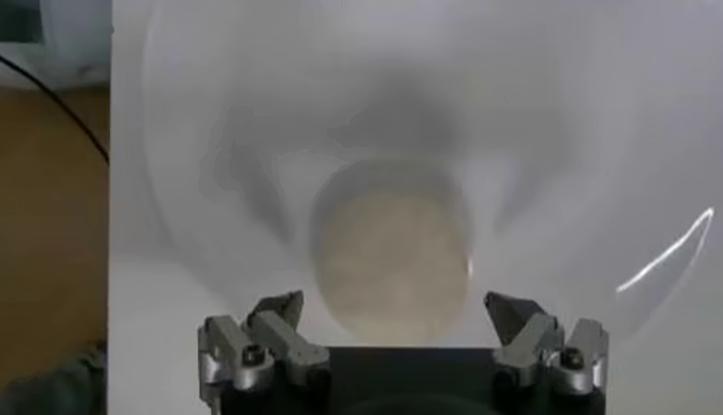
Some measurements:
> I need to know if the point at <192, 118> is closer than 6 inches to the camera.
nope
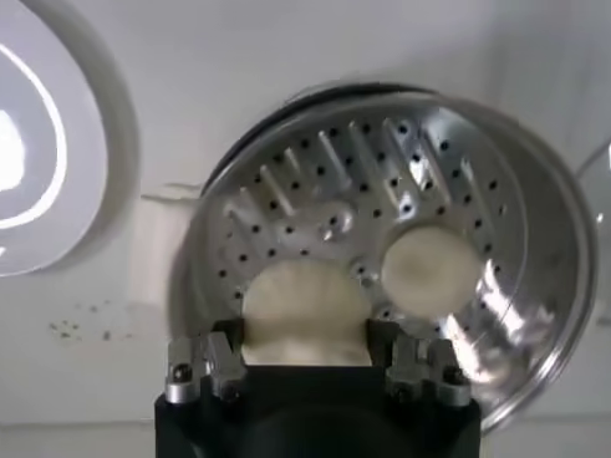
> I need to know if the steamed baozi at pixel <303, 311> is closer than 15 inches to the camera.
yep
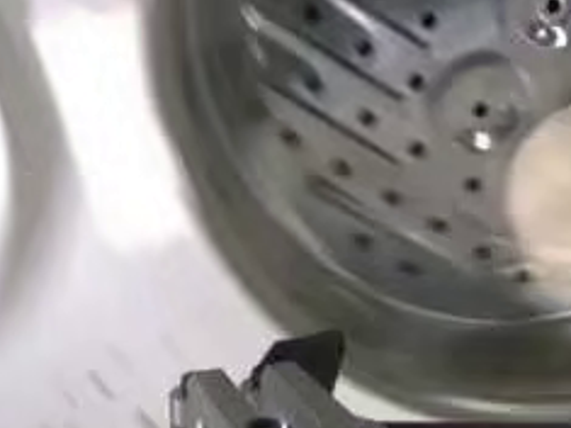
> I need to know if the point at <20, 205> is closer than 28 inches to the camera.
yep
